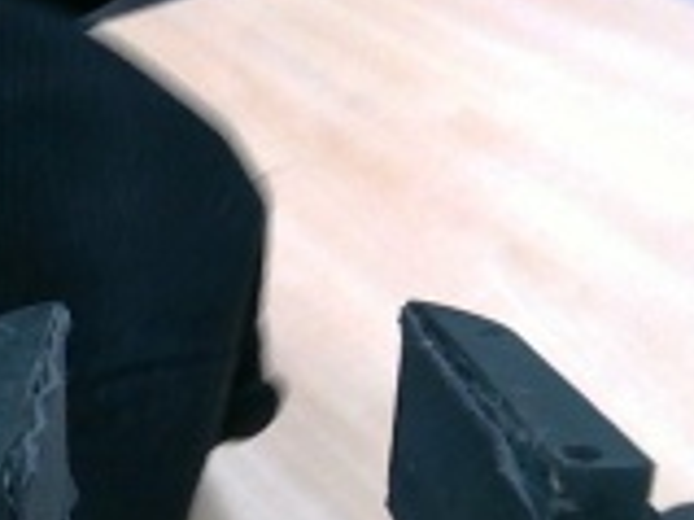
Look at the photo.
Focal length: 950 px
Between pixel (277, 426) and pixel (285, 45), which is at greater depth?
pixel (285, 45)

Which is nearest the camera out of pixel (451, 220) and pixel (569, 360)?
pixel (569, 360)

Depth to pixel (281, 102), please. In mm, please. Roughly is fine.
409 mm

How far into the scene is pixel (617, 308), counting from the camera in mm? Roughly is fine.
324 mm

What depth would a depth sensor at the camera report for pixel (272, 185) in mm? Roughly is fine.
360 mm

